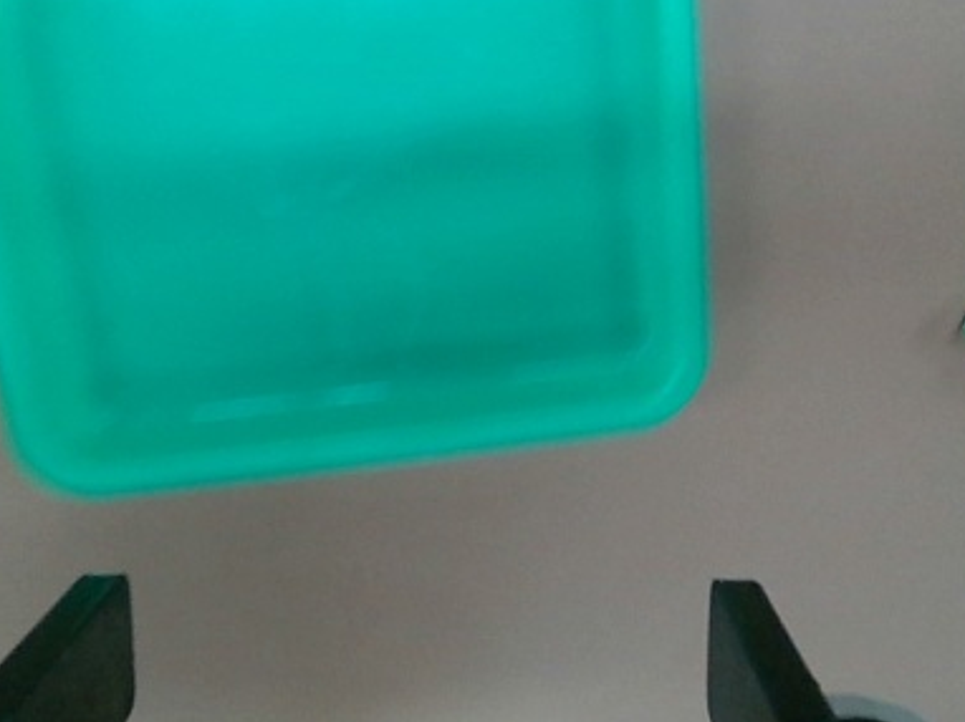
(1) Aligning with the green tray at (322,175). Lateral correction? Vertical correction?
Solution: 6.8 cm left / 6.2 cm up
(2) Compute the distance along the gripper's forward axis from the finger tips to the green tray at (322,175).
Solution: approx. 30.7 cm
